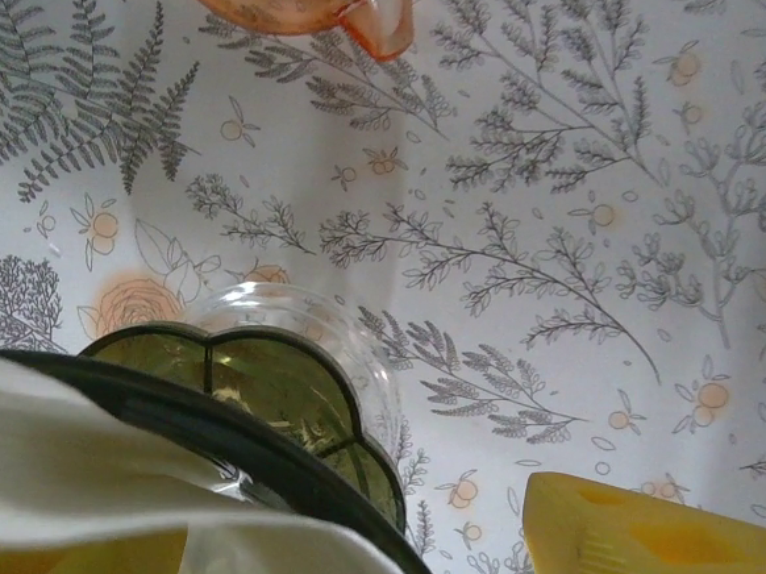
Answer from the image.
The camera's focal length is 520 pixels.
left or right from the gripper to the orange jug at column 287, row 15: left
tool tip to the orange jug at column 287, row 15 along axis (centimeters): 16.8
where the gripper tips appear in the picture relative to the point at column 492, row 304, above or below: below
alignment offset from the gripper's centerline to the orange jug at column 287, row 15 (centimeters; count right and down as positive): [-2.5, -9.0]
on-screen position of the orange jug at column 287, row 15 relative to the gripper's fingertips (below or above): above
